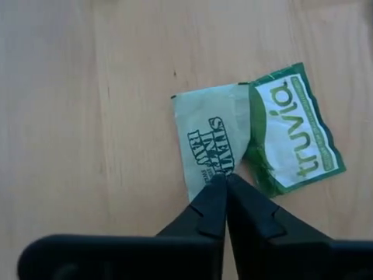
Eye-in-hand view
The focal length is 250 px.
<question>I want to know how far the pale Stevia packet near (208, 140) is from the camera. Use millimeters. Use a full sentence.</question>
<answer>Seen from the camera, the pale Stevia packet near (208, 140) lies at a depth of 103 millimeters.</answer>
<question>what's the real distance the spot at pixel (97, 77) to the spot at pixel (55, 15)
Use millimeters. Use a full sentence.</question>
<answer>The vector from the spot at pixel (97, 77) to the spot at pixel (55, 15) has a length of 37 millimeters.</answer>
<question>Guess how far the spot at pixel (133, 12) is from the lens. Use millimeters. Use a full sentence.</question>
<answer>In camera coordinates, the spot at pixel (133, 12) has a depth of 115 millimeters.</answer>
